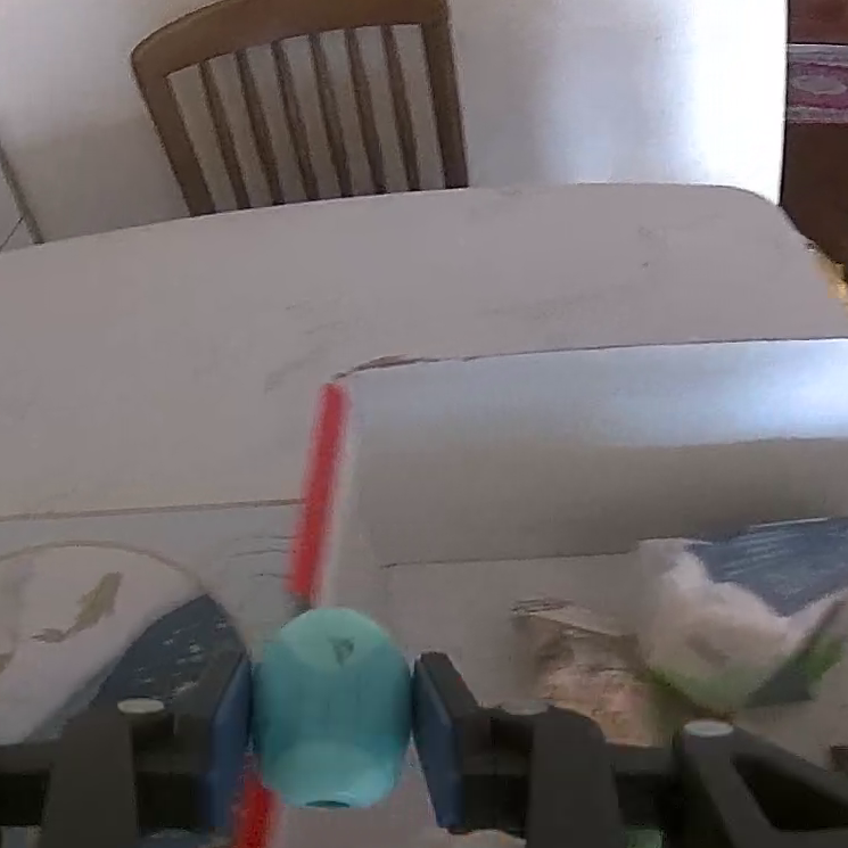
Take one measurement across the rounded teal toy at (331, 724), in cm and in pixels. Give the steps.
Physical size ≈ 3.1 cm
Endpoints: (331, 608), (331, 808)
Size in the image = 808 − 608 = 200 px
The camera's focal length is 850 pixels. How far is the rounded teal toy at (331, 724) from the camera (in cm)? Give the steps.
Depth = focal length × physical size ÷ size in the image = 850 × 3.1 ÷ 200 = 13.2 cm
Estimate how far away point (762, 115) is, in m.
1.144
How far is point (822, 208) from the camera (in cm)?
176.6
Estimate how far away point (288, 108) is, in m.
1.179
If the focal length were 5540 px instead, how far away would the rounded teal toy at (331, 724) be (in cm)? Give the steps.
Depth = focal length × physical size ÷ size in the image = 5540 × 3.1 ÷ 200 = 85.9 cm
